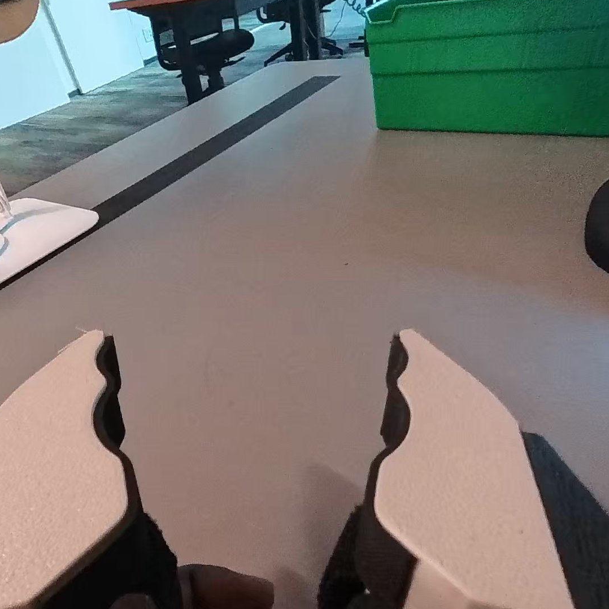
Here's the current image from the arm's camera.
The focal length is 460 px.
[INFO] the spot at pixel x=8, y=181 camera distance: 115.3 inches
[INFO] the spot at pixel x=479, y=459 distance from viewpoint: 3.2 inches
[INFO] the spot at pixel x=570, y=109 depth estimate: 16.4 inches
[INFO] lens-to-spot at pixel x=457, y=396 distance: 3.9 inches
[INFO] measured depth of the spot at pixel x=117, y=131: 136.6 inches
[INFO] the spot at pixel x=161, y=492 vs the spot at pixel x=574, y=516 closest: The spot at pixel x=574, y=516
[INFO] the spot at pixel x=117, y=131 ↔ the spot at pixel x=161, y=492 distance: 149.8 inches
